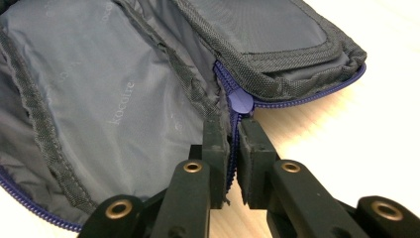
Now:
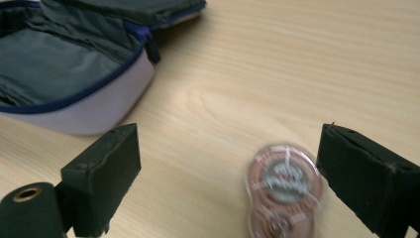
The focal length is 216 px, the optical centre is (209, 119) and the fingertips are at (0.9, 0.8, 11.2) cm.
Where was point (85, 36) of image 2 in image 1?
[163, 32]
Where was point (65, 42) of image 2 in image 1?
[134, 29]
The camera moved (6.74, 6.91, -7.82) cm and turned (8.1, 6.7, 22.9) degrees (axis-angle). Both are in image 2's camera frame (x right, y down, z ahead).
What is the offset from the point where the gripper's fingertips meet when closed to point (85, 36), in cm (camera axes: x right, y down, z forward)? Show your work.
Same point in image 1: (163, 32)
Lens distortion: small
Without the rotation = (163, 32) rotated by (-8.1, -6.7, -22.9) degrees = (114, 92)
Parallax in y = 92 - 36 = 56 px
Pixels from centre = 92 - 119 = -27 px
Depth = (focal length * move down - pixels from centre * move ahead) / parallax = (216 * 6.91 - (-27) * (-7.82)) / 56 = (1492.56 - 211.14) / 56 = 1281.42 / 56 = 22.9 cm
Right of the camera = (x - centre x) * depth / focal length = (85 - 209) * 22.9 / 216 = -13.1 cm
Down from the camera = (y - centre y) * depth / focal length = (36 - 119) * 22.9 / 216 = -8.8 cm
From the fingertips = (right, down, depth) - fingertips = (-13.1, -8.8, 22.9) - (0.9, 0.8, 11.2) = (-14.0, -9.6, 11.7) cm
Between the fingers? no
